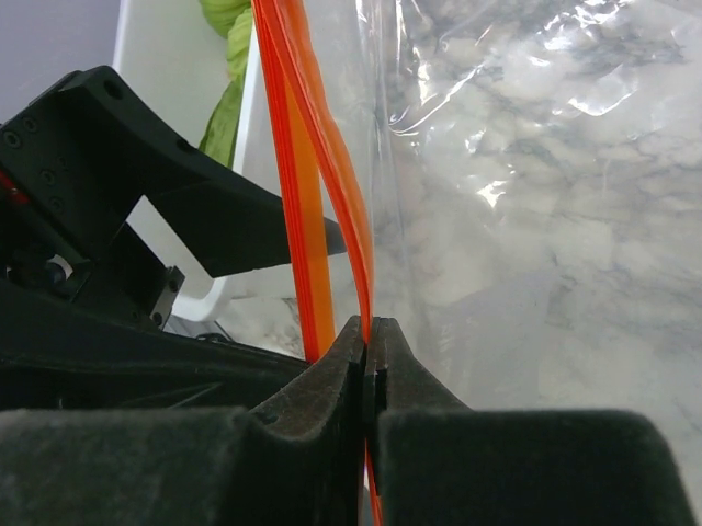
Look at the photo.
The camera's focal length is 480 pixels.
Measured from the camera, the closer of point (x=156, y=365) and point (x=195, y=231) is point (x=156, y=365).
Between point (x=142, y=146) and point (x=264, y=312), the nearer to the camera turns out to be point (x=142, y=146).
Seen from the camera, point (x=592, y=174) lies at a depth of 287 mm.
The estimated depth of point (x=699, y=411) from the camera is 233 mm.
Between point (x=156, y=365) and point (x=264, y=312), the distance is 408 mm.
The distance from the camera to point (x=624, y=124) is 276 mm.
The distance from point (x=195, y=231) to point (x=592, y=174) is 236 mm.
